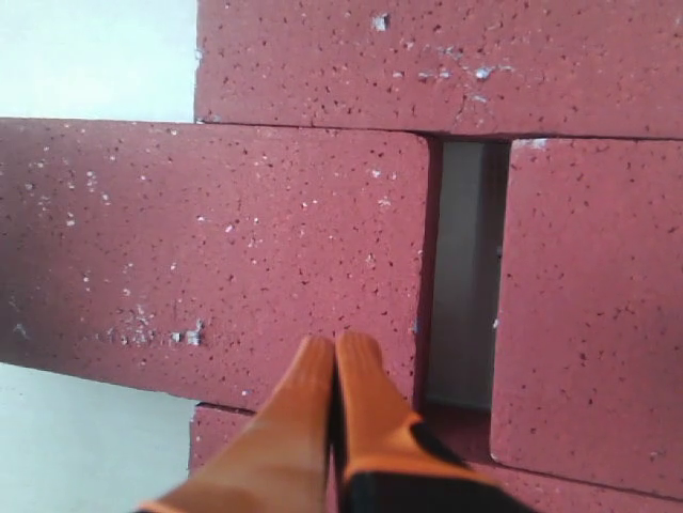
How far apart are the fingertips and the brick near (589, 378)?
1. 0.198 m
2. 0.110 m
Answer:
2. 0.110 m
